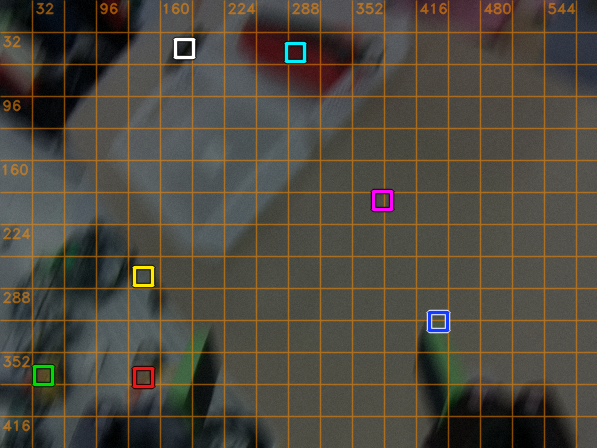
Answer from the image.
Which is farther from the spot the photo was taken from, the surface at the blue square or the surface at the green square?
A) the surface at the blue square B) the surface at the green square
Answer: B)
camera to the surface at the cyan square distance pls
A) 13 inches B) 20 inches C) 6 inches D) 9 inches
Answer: B)
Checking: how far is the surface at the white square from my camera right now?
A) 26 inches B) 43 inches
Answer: A)
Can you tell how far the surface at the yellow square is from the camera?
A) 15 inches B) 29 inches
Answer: B)
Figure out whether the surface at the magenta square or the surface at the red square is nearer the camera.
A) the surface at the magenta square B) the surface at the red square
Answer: A)
